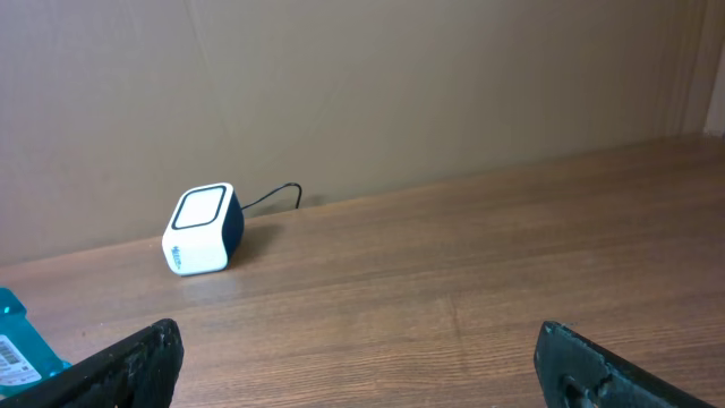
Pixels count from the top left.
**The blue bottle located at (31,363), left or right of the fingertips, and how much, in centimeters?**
left 28.9 cm

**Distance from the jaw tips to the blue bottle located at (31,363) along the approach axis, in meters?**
0.159 m

